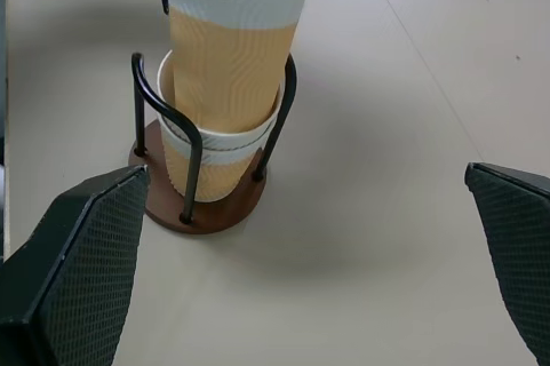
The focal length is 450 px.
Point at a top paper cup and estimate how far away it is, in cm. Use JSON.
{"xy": [232, 23], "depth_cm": 19.7}
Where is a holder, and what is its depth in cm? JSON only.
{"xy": [176, 212], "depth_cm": 31.1}
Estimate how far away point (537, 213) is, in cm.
7.7
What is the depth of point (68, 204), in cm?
7.5
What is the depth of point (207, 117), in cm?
24.0
